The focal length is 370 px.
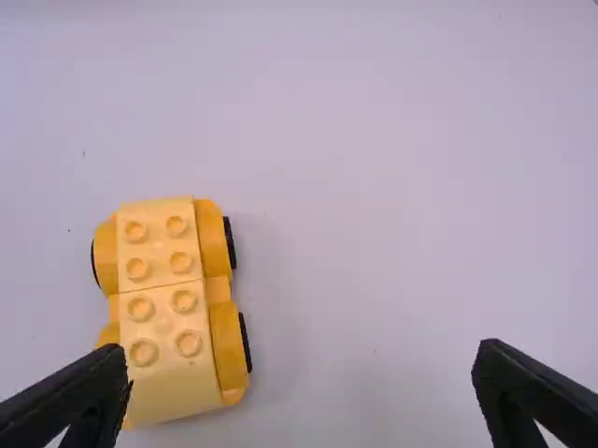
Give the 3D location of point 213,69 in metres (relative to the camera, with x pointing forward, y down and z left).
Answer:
(0.247, -0.108, 0.059)

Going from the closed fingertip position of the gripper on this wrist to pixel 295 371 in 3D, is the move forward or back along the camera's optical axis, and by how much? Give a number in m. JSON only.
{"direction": "forward", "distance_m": 0.078}

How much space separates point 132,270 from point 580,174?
0.283m

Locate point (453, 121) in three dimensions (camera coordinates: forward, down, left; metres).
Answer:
(0.254, -0.074, -0.107)

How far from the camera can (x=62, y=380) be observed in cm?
7.2

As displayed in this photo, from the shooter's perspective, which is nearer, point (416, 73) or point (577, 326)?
point (577, 326)

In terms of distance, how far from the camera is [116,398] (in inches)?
3.52

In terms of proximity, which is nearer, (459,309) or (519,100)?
(459,309)

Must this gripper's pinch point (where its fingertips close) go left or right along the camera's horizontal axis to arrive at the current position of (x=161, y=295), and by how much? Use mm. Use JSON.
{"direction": "left", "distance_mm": 54}

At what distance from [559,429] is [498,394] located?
19 mm

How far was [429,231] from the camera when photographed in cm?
21.4

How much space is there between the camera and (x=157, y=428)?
0.513 ft

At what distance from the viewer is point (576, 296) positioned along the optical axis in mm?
208

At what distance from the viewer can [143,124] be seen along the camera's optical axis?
0.728 ft

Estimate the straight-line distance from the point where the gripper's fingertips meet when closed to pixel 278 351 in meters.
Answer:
0.085

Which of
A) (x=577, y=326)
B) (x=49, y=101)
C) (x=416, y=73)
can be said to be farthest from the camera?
(x=416, y=73)

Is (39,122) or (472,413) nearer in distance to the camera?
(472,413)

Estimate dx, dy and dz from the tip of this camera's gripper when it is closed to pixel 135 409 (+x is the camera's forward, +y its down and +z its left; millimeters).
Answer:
(37, 31, 60)

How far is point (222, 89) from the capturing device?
24.1 cm

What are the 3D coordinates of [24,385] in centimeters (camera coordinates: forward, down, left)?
(15.7, 6.8, 11.9)

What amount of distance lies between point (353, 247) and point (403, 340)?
0.179 ft

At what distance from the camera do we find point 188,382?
133mm

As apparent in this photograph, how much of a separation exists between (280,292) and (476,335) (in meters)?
0.105

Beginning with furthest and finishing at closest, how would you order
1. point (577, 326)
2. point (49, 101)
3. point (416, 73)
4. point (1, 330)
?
1. point (416, 73)
2. point (49, 101)
3. point (577, 326)
4. point (1, 330)

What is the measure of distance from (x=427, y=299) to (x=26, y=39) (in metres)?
0.300

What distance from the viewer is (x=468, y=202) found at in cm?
22.6

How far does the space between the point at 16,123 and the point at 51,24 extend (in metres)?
0.086
